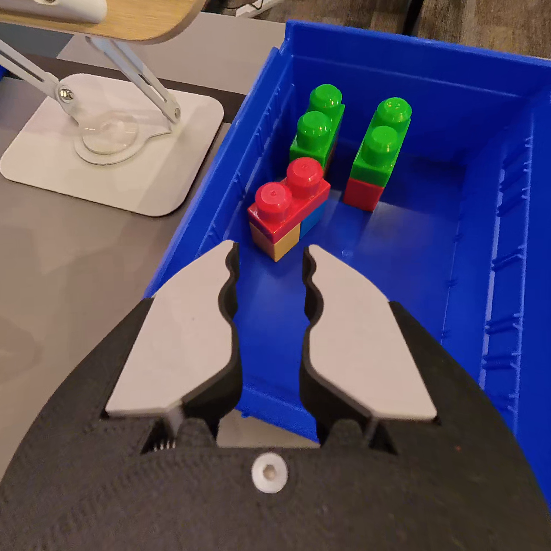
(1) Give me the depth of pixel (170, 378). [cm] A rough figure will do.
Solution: roughly 7 centimeters
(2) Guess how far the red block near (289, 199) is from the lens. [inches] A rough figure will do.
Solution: roughly 8 inches
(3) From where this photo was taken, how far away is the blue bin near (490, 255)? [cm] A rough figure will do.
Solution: roughly 22 centimeters
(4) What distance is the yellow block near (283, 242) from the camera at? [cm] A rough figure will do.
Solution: roughly 25 centimeters
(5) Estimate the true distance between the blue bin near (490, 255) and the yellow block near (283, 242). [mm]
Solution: roughly 155 millimeters
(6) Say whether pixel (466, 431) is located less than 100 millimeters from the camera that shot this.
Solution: yes
